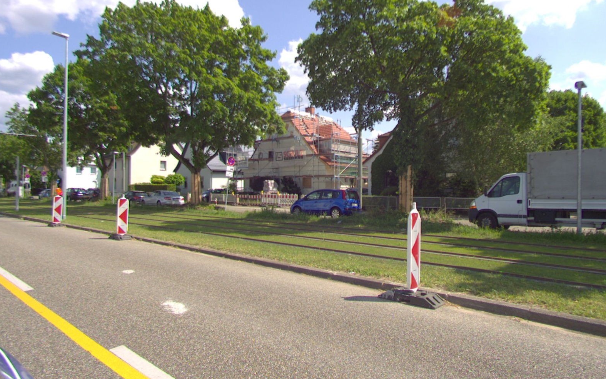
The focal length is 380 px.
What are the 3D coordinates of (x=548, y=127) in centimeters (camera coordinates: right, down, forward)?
(1288, -316, 1959)

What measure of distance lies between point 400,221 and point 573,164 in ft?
19.5

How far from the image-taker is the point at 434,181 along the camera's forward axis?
2532 centimetres

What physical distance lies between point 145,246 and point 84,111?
32052mm

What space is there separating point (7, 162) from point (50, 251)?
7189cm

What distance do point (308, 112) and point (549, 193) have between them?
34.3m

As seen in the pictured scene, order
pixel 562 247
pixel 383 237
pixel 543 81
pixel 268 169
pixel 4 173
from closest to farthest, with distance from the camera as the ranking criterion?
pixel 562 247
pixel 383 237
pixel 543 81
pixel 268 169
pixel 4 173

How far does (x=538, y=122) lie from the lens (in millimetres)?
13444

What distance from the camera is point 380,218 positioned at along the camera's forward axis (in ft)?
53.8

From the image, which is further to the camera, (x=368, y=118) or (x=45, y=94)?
(x=45, y=94)

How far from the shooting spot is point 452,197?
24.2m

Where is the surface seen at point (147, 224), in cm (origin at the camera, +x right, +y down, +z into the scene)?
(-680, 149, 1717)

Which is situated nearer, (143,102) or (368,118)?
(368,118)

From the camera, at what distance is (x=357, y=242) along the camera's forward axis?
10.9m

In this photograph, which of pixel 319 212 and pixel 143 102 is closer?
pixel 319 212

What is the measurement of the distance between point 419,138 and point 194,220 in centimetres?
1177

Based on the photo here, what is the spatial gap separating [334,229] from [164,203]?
19642 millimetres

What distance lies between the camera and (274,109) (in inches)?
1129

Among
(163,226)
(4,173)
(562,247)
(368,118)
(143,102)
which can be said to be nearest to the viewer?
(562,247)

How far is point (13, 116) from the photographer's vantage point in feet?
158

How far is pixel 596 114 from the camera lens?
37416 mm

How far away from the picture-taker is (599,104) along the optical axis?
37.1m

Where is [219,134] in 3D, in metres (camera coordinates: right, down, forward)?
(-6.03, -3.89, 27.97)
